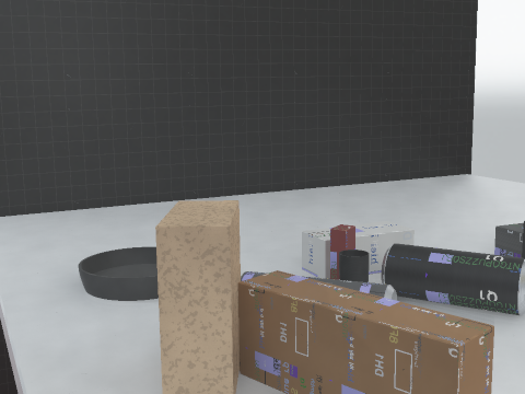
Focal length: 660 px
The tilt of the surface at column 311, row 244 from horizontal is 90 deg.
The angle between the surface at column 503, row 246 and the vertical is 0 deg.
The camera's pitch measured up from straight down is 80 deg.
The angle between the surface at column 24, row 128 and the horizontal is 90 deg.
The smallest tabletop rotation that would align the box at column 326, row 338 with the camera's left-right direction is 44 deg.
